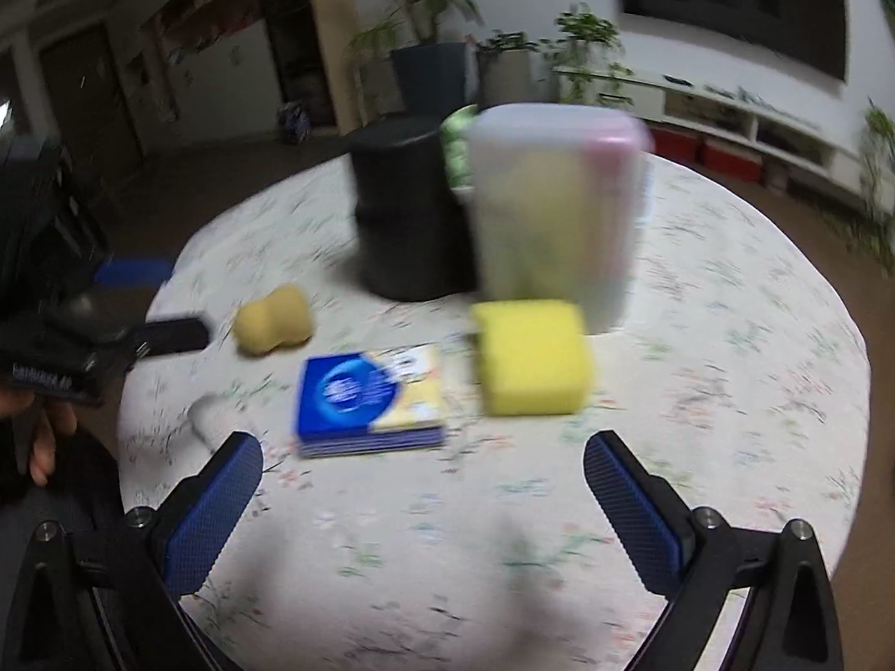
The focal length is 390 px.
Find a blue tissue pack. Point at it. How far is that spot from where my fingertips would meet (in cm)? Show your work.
Where the fingertips would meet: pixel (424, 430), depth ≈ 12.9 cm
Blue tissue pack: pixel (362, 402), depth ≈ 18.7 cm
Forward = object depth - fingertip depth = 18.7 - 12.9 = 5.8 cm
Right of the fingertips ≈ -3.0 cm
Down from the fingertips ≈ 0.2 cm
Total distance = sqrt(forward^2 + right^2 + down^2) = sqrt(5.8^2 + (-3.0)^2 + 0.2^2) = 6.5 cm
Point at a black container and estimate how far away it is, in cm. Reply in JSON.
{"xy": [411, 221], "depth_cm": 24.1}
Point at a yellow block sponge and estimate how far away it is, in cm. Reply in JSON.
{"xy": [535, 356], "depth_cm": 19.4}
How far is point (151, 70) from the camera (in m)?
2.681
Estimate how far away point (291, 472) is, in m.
0.189
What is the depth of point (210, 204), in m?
1.843
